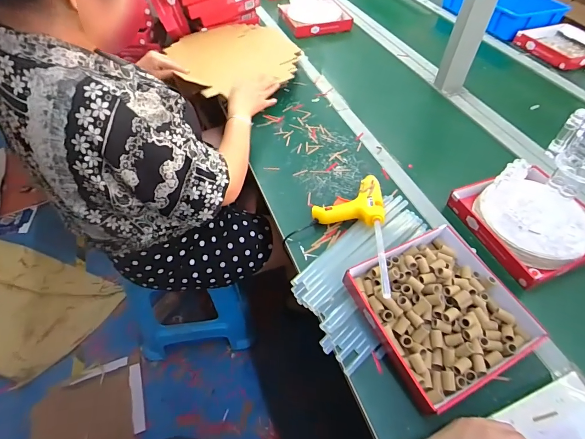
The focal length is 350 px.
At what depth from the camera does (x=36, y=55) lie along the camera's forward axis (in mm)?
483

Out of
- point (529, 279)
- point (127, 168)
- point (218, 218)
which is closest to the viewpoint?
point (127, 168)

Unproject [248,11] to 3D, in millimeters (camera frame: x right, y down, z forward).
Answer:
(-161, -759, 1261)

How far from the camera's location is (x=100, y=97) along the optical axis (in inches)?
19.08

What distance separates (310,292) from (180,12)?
1.078 m

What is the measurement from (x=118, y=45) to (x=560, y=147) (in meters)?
1.294

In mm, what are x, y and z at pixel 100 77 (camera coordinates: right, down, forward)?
(-276, -204, 499)

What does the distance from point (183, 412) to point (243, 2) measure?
1.410 meters

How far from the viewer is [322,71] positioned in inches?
56.88

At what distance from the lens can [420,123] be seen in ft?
3.742

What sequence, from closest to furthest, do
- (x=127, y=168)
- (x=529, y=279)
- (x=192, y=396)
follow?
(x=127, y=168) → (x=529, y=279) → (x=192, y=396)

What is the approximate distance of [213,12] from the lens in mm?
1205

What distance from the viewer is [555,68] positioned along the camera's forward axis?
1.143 m

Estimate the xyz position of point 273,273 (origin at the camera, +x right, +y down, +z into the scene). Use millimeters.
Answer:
(-66, 182, 1175)

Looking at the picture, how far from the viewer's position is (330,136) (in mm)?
908

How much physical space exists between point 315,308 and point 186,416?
31.50 inches

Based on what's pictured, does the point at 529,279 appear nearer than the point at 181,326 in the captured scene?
Yes

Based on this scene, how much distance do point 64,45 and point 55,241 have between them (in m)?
1.384

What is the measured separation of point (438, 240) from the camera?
2.148 ft

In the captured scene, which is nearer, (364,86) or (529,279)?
(529,279)

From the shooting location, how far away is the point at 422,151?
3.750ft

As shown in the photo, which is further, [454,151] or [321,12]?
[321,12]

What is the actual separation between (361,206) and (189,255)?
423 mm
